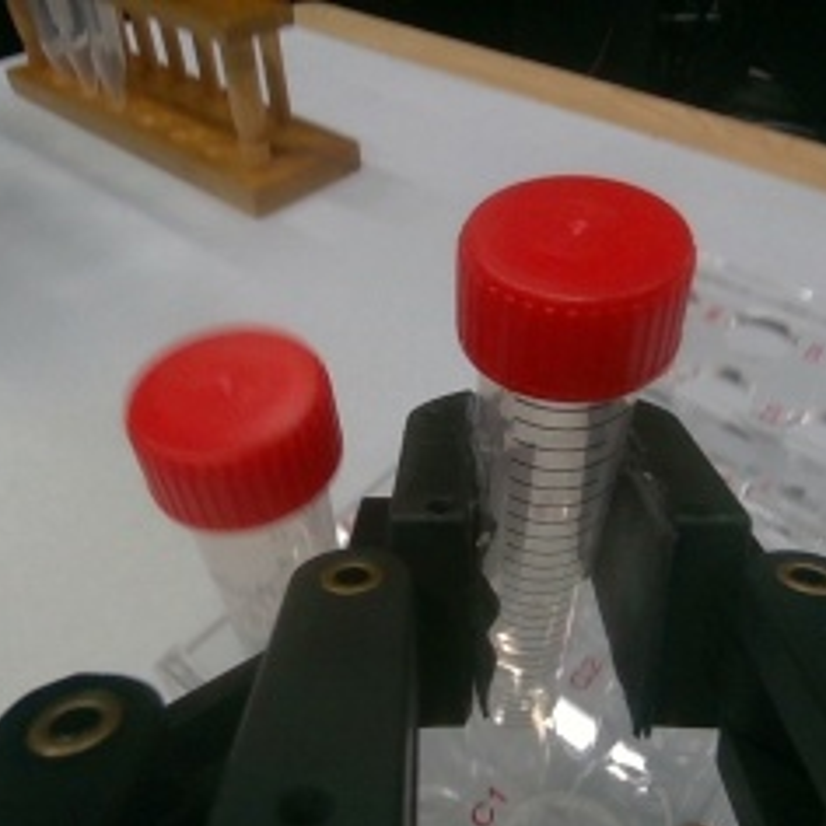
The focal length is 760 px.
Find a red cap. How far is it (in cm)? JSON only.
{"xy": [579, 246], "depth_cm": 5.4}
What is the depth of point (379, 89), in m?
0.465
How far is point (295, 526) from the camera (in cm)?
7.3
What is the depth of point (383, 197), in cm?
36.6
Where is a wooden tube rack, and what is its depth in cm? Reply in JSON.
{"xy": [201, 117], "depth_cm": 40.3}
